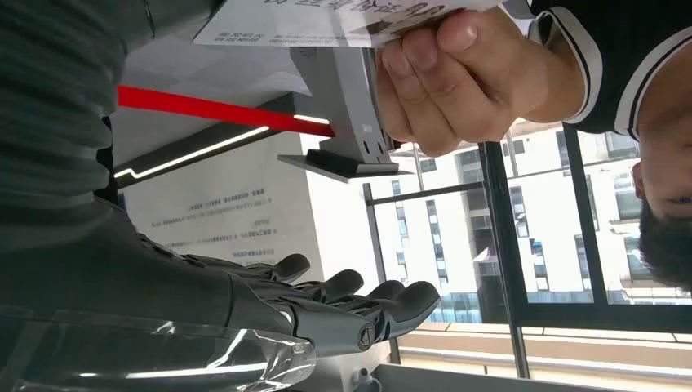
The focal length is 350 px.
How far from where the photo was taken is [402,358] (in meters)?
3.884

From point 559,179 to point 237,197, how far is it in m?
3.093

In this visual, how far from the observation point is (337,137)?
1.267m

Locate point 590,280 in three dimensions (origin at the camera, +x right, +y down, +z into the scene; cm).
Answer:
(218.2, 71.0, 309.5)

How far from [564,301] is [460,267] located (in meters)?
0.957

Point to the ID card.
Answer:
(326, 16)

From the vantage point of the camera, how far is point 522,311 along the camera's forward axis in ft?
10.845

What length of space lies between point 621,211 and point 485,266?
4.124ft

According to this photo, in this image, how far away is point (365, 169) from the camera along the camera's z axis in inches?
46.71

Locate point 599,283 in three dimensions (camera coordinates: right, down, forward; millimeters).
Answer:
(2236, 731, 3058)

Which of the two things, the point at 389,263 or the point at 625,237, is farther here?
the point at 389,263

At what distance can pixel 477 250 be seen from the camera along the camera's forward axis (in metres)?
3.591

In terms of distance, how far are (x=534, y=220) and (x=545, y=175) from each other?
43.3 centimetres

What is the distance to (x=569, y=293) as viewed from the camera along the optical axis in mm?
3158

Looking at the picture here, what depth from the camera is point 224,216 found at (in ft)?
11.940

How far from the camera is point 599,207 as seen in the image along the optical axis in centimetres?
307.5
